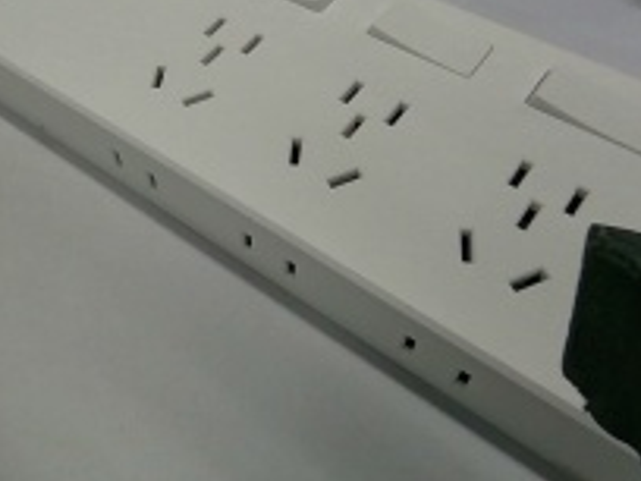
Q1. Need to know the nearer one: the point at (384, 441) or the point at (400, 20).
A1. Going with the point at (384, 441).

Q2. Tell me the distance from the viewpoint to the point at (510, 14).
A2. Close to 225 mm.

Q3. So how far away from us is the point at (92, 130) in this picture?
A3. Depth: 173 mm.

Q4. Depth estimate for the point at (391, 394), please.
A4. Roughly 160 mm.

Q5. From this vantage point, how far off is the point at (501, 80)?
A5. About 176 mm.

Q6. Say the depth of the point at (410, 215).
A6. Depth: 155 mm.

